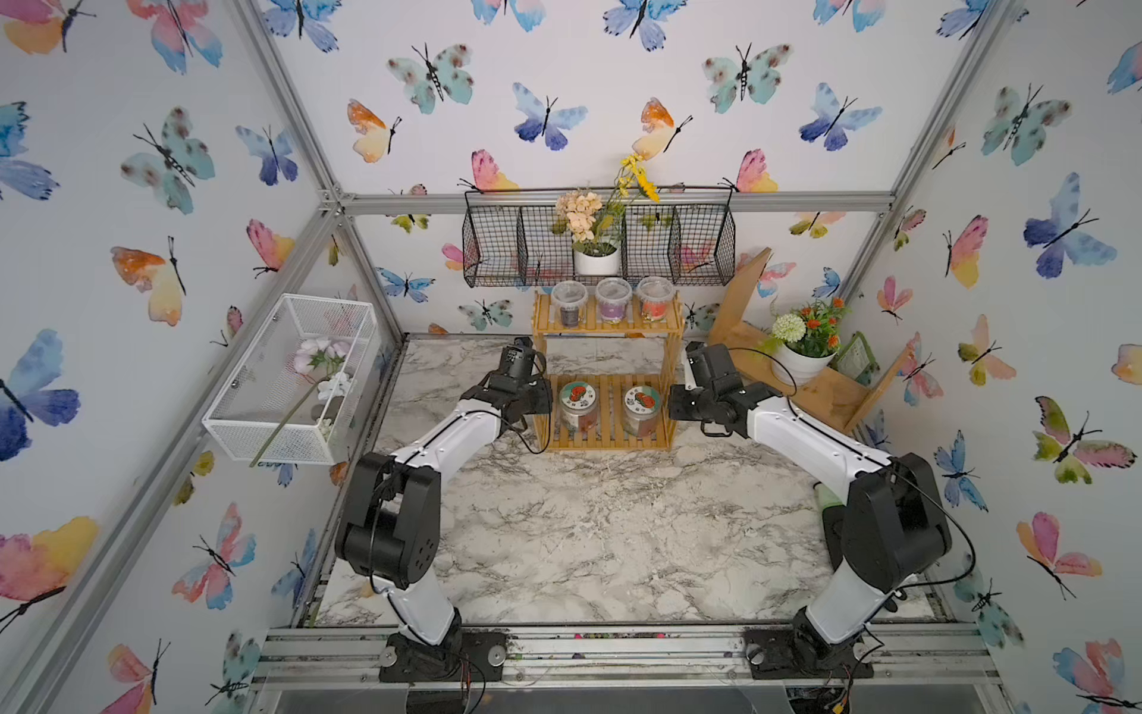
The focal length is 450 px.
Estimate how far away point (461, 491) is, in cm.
95.3
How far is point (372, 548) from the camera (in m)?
0.48
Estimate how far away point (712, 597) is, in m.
0.82
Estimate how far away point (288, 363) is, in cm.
73.3
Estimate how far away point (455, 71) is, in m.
0.79
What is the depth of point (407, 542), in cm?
46.9
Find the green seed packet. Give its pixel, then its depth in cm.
(857, 361), 111.9 cm
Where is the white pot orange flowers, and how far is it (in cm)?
(803, 347), 97.3 cm
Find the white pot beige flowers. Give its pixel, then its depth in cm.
(596, 226), 88.3 cm
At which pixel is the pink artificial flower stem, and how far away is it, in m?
(317, 358), 0.758 m
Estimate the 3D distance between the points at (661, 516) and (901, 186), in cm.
83.8
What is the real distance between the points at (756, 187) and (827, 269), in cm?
30.9
